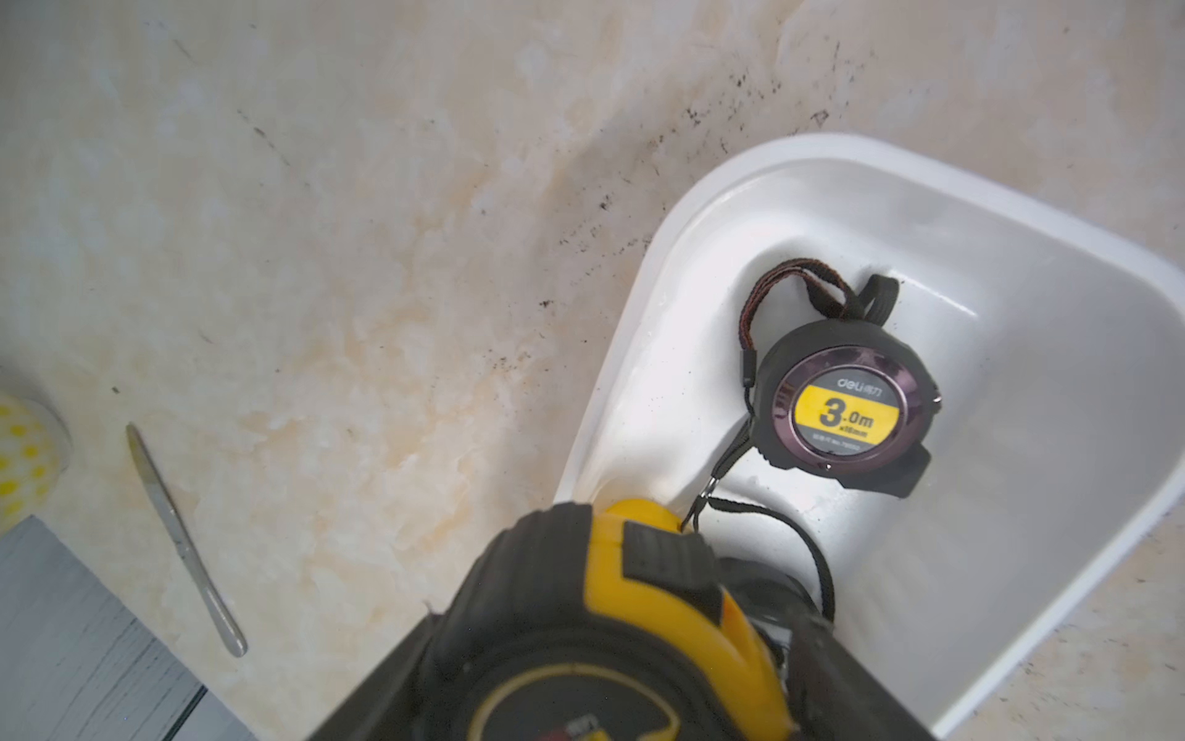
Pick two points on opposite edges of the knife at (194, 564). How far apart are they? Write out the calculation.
True span ≈ 18.1 cm
Opposite edges: (125, 430), (241, 656)
Apparent span = √((241 - 125)² + (656 - 430)²) = 254 px
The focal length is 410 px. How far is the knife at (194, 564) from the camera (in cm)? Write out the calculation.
Distance from the camera = focal length · true span / apparent span = 410 · 18.1 / 254 = 29.2 cm
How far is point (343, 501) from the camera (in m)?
0.26
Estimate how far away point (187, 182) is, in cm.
22.0
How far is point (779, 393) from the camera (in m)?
0.15
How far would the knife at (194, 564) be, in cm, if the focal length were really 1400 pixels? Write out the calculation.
Distance from the camera = focal length · true span / apparent span = 1400 · 18.1 / 254 = 99.8 cm
